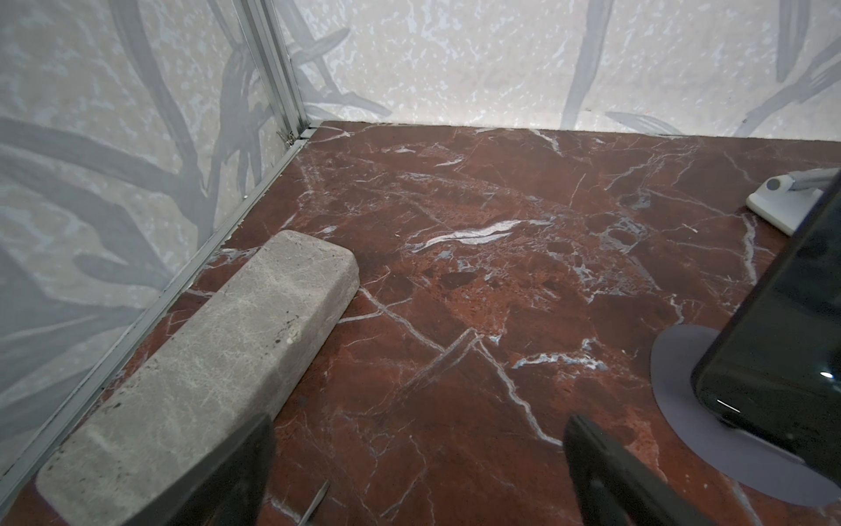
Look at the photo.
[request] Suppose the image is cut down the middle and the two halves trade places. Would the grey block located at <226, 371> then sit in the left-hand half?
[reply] no
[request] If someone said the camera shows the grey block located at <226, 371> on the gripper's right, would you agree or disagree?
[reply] disagree
